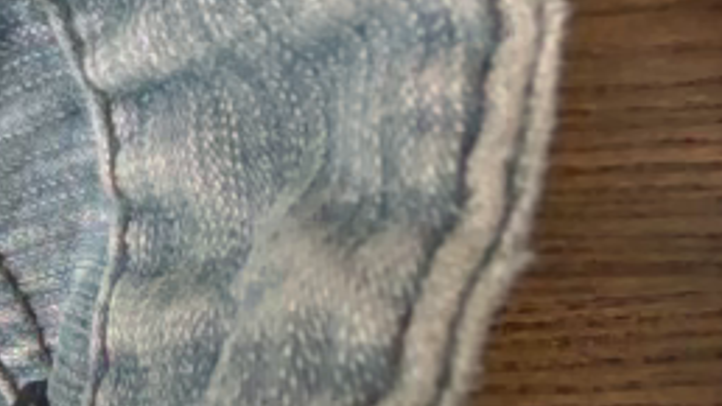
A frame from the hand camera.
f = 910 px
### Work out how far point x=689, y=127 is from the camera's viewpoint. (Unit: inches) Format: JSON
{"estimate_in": 4.0}

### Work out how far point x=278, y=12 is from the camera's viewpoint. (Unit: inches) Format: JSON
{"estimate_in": 3.9}

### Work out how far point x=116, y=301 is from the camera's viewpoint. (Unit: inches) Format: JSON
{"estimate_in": 4.0}

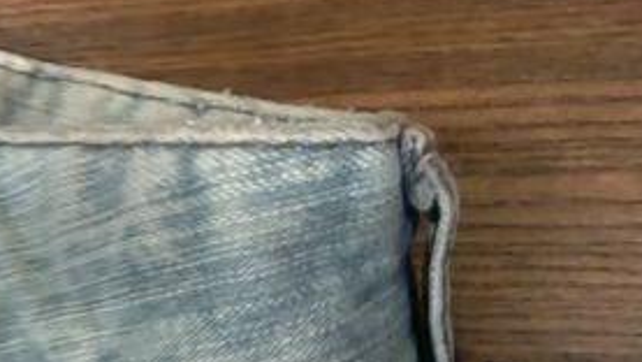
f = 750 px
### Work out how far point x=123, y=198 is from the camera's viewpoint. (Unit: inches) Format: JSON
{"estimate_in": 3.7}

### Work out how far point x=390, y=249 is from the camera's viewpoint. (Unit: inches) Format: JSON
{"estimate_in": 3.7}

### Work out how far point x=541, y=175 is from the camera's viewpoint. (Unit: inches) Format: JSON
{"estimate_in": 4.5}

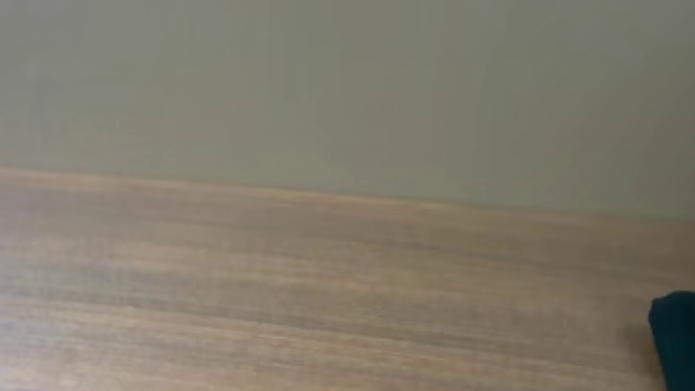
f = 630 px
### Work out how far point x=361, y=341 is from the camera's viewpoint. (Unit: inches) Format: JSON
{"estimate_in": 16.5}

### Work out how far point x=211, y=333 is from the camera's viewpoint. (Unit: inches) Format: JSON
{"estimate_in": 16.8}

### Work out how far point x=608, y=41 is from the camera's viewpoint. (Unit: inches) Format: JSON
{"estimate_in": 21.2}

